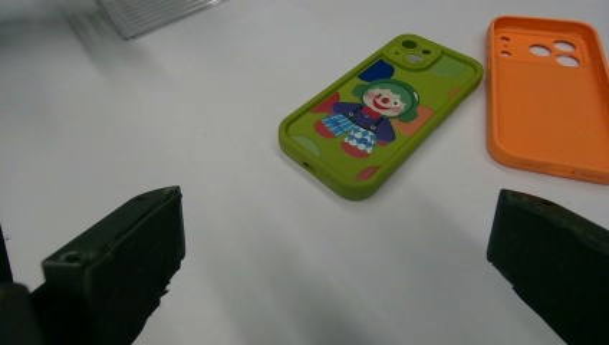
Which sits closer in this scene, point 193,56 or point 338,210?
point 338,210

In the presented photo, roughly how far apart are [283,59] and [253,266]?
18.0cm

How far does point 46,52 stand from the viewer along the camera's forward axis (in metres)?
0.308

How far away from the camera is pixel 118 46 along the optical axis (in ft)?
0.994

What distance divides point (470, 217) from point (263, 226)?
0.115 meters

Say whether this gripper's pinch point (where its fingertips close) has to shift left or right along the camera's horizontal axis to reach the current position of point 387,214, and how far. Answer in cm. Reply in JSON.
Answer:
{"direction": "right", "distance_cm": 3.8}

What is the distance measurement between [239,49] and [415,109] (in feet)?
0.554

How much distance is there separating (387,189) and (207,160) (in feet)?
0.388

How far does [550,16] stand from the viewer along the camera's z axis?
0.276m

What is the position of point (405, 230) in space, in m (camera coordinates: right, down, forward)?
(0.055, 0.032, 0.169)

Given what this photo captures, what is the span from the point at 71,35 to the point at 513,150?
0.417 metres

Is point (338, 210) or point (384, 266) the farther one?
point (338, 210)

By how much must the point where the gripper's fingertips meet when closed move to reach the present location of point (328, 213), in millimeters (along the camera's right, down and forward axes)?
(5, 17, 67)

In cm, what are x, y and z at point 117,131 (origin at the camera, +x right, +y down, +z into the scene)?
(-14.1, -3.1, 23.4)

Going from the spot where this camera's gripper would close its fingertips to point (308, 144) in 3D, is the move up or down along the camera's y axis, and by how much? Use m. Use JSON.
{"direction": "up", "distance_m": 0.024}

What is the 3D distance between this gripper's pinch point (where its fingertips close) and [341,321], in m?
0.072

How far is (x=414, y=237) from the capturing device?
0.166m

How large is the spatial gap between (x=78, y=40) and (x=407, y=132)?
0.338 m

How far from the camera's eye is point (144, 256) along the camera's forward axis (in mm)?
68

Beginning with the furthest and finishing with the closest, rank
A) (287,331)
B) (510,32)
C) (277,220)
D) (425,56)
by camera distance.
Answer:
(510,32), (425,56), (277,220), (287,331)

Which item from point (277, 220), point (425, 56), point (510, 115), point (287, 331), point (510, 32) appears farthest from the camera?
point (510, 32)

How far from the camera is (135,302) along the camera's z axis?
0.214 feet

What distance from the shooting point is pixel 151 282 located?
0.071 meters

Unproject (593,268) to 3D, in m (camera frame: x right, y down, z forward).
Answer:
(0.059, 0.020, 0.063)

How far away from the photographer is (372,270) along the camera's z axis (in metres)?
0.158

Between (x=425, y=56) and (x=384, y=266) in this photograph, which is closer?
(x=384, y=266)

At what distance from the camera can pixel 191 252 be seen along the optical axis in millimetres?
172
